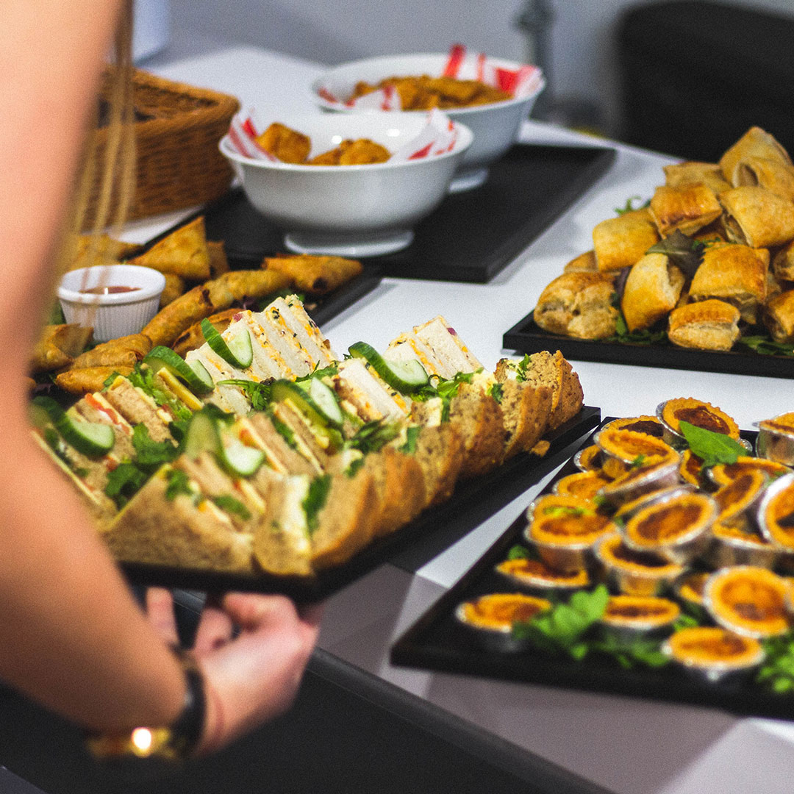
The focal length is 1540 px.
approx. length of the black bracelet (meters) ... 0.06
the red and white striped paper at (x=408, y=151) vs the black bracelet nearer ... black bracelet
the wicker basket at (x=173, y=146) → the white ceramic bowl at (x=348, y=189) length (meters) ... 0.22
